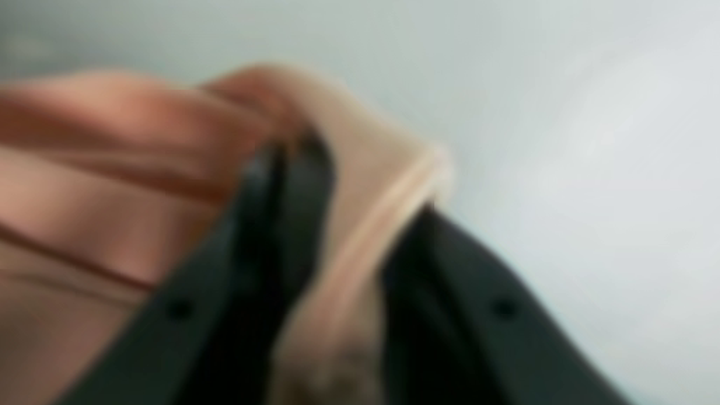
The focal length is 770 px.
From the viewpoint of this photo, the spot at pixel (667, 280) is 60.5 cm away.
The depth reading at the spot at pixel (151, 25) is 50.9 cm.
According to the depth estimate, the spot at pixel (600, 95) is 49.4 cm from the camera.
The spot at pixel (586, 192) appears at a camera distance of 55.8 cm.
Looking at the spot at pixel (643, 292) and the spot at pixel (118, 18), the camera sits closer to the spot at pixel (118, 18).
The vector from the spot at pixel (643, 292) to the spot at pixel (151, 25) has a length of 42.5 cm.
